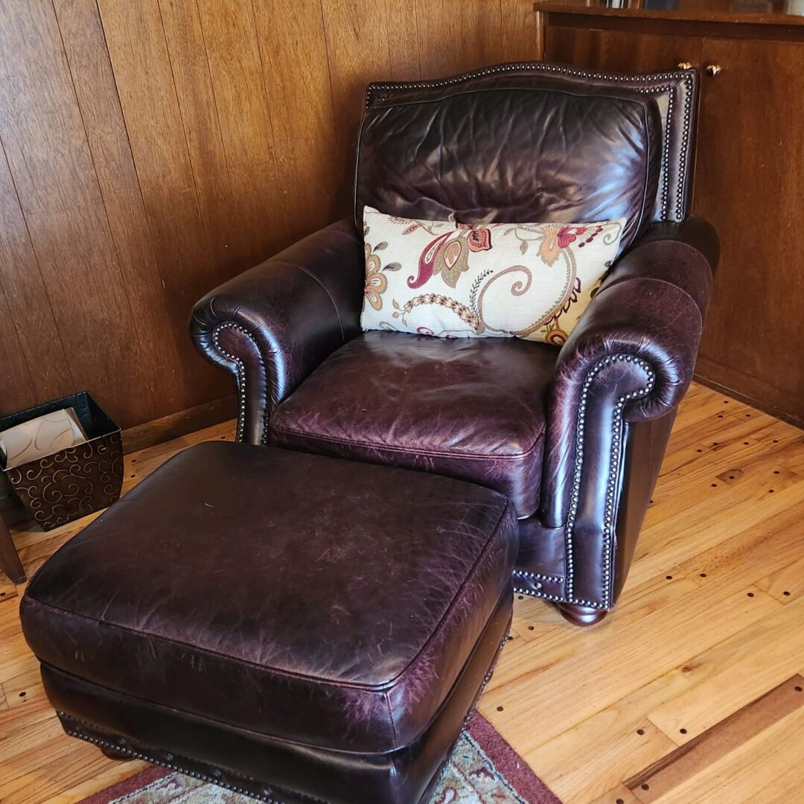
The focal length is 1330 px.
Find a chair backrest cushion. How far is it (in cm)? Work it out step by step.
Position in the image: (514, 150)
Edges: (359, 147), (687, 138)
Size in pixels = √((687 - 359)² + (147 - 138)²) = 328 px
Real size ≈ 69.7 cm
Depth = focal length × real size / size in pixels = 1330 × 69.7 / 328 = 282.6 cm
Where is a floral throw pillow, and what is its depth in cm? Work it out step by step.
Position in the image: (483, 277)
Edges: (368, 279), (609, 267)
Size in pixels = √((609 - 368)² + (279 - 267)²) = 241 px
Real size ≈ 49.2 cm
Depth = focal length × real size / size in pixels = 1330 × 49.2 / 241 = 271.5 cm
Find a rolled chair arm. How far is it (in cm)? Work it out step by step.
Position in the image: (621, 385)
Edges: (569, 595), (691, 219)
Size in pixels = √((691 - 569)² + (595 - 219)²) = 395 px
Real size ≈ 71.6 cm
Depth = focal length × real size / size in pixels = 1330 × 71.6 / 395 = 241.1 cm
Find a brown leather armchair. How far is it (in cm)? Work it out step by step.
Position in the image: (496, 384)
Edges: (436, 469), (589, 74)
Size in pixels = √((589 - 436)² + (469 - 74)²) = 424 px
Real size ≈ 84.2 cm
Depth = focal length × real size / size in pixels = 1330 × 84.2 / 424 = 264.1 cm
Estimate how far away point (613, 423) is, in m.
2.380
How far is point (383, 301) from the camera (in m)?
2.797
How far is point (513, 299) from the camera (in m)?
2.668
